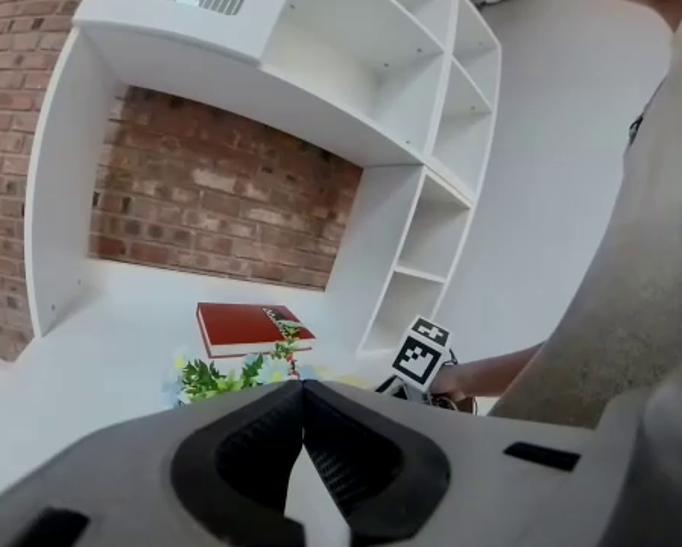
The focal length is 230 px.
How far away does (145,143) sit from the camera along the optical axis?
15.70 inches

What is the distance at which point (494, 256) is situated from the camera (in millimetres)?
892

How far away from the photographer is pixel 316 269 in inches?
32.14

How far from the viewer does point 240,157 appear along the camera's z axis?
0.549m

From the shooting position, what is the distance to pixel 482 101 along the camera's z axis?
58.4 cm

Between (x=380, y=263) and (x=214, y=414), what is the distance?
54.9 centimetres

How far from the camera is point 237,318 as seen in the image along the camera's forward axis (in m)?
0.494

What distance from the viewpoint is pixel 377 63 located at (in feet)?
1.834

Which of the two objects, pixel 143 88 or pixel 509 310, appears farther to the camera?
pixel 509 310

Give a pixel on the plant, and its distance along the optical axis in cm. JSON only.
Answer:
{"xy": [204, 382], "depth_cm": 17.1}

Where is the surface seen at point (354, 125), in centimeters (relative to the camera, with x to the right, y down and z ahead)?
(3.5, -29.2, 41.1)

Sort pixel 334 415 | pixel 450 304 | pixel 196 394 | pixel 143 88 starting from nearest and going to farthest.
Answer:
pixel 334 415 → pixel 196 394 → pixel 143 88 → pixel 450 304

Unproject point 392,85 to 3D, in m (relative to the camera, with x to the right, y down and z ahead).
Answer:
(0.176, -0.559, 0.580)

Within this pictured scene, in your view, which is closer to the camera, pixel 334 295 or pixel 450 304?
pixel 334 295

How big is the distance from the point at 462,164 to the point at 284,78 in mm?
648

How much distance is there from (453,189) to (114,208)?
2.983 feet

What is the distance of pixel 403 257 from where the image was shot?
862 mm

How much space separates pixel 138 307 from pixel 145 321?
6.3cm
